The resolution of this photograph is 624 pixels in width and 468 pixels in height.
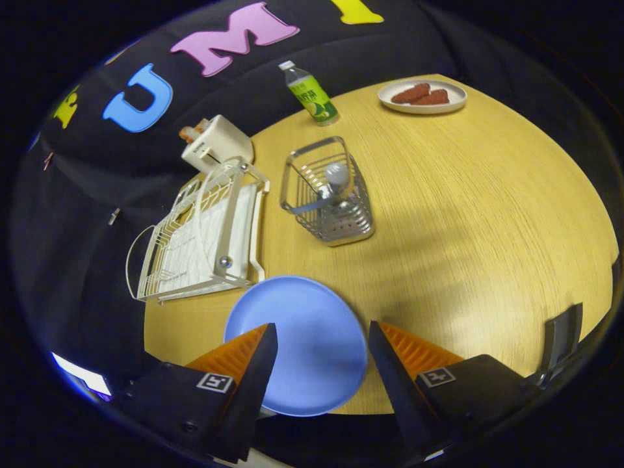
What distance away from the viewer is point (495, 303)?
0.392 feet

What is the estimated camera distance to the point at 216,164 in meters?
0.447

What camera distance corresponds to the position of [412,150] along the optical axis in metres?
0.257

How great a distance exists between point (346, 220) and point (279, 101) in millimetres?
630

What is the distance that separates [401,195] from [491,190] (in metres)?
0.112

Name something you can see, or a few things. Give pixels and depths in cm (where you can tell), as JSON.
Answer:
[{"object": "silver wire basket", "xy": [327, 192]}, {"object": "white dish rack", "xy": [203, 234]}, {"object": "white toaster", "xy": [216, 143], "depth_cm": 40.8}, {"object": "round blue plate", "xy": [304, 338], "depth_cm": 20.4}, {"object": "green-labelled bottle", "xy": [311, 94], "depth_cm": 34.3}, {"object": "wooden table", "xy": [473, 214], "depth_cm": 17.0}]

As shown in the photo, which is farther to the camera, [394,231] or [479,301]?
[394,231]

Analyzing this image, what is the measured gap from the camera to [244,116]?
60.8cm

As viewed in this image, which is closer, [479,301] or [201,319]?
[479,301]

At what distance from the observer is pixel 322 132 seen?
16.15 inches

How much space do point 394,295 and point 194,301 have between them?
368mm

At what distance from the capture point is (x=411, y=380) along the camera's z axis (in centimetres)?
6.2

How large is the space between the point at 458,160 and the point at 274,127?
54.5cm

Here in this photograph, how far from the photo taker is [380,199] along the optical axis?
243 mm

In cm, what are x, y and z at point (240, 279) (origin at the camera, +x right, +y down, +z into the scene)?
(-9.2, 6.6, 25.4)

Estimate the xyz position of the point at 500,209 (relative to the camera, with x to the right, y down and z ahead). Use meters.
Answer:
(0.193, -0.032, 0.153)

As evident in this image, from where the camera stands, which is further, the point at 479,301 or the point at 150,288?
the point at 150,288

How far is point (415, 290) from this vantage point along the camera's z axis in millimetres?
170
